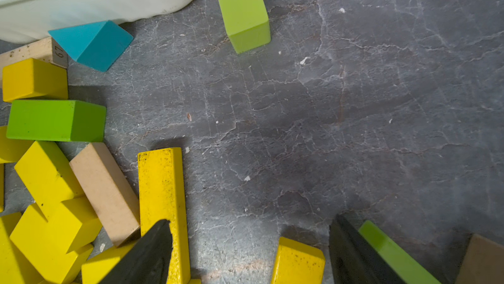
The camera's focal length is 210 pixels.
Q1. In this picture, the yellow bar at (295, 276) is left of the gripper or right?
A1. right

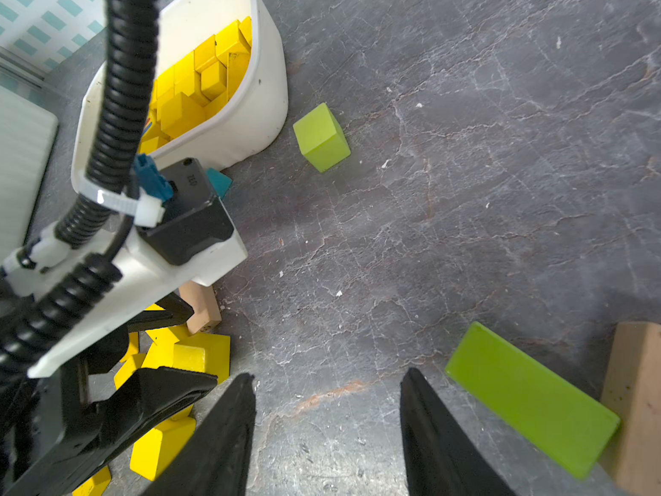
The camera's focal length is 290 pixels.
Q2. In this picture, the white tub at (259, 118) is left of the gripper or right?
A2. left

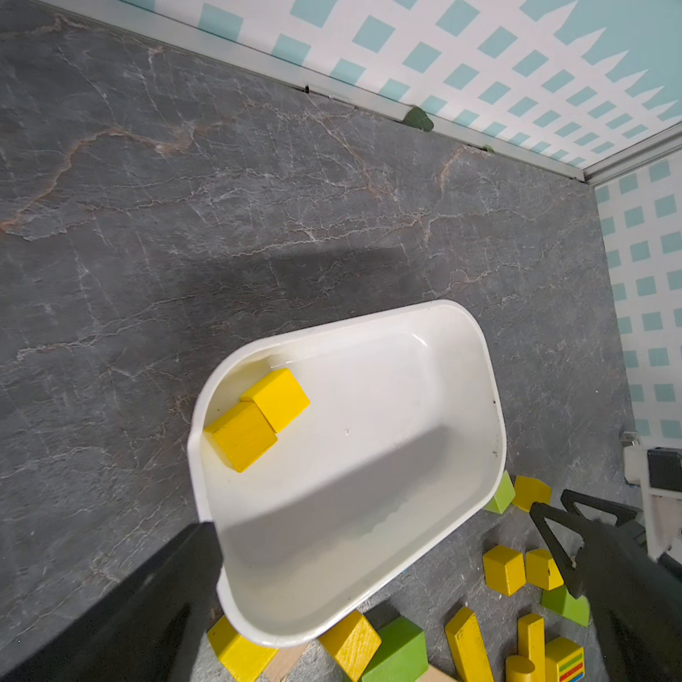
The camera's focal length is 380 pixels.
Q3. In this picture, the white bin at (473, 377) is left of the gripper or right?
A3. right

